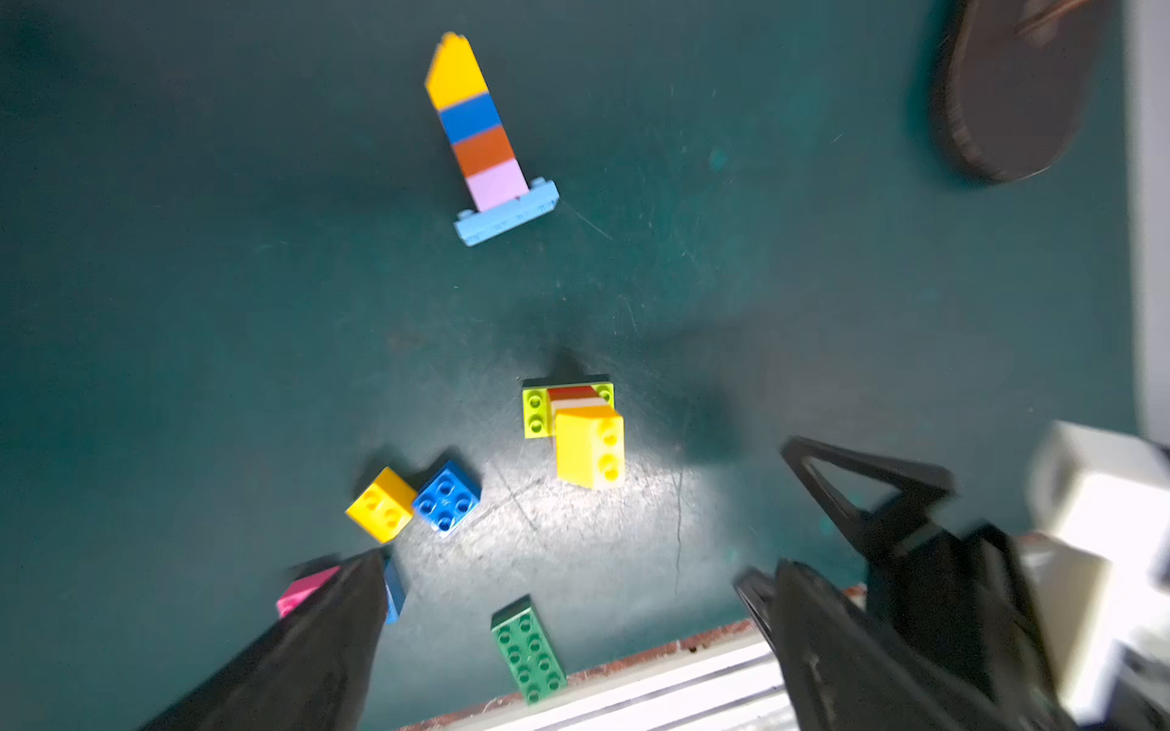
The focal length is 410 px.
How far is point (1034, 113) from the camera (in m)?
0.316
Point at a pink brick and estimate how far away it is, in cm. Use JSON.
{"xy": [497, 184], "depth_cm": 24.6}
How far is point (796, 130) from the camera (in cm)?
30.3
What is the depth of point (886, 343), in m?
0.330
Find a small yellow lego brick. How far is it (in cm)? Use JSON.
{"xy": [379, 511], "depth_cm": 25.5}
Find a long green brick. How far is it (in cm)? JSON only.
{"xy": [521, 641], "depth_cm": 29.5}
